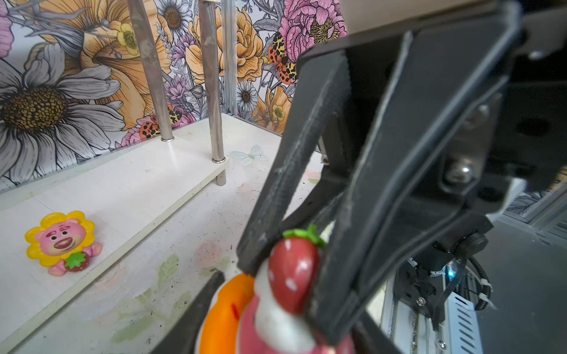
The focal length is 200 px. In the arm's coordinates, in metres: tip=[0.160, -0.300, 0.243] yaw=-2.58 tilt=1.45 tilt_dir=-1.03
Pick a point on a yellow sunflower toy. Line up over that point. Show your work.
Yellow sunflower toy: pixel (63, 248)
Where the gripper would land: (274, 285)
Offset right in the image ≈ -0.229 m
Offset up in the image ≈ 0.097 m
Image right, in the arm's axes = (cos(yaw), sin(yaw)) = (cos(-2.58), sin(-2.58)) = (-0.846, -0.533)
Image up, in the arm's axes = (-sin(yaw), cos(yaw)) = (0.533, -0.846)
Move = offset right × image right + offset up × image up = -0.229 × (-0.846, -0.533) + 0.097 × (0.533, -0.846) = (0.245, 0.040) m
Goal = tip + move = (0.160, -0.300) + (0.245, 0.040) = (0.405, -0.260) m
Length of the move = √(0.245² + 0.040²) = 0.248 m
Lined up before the move (within 0.02 m)? 0.248 ≥ 0.02, so no
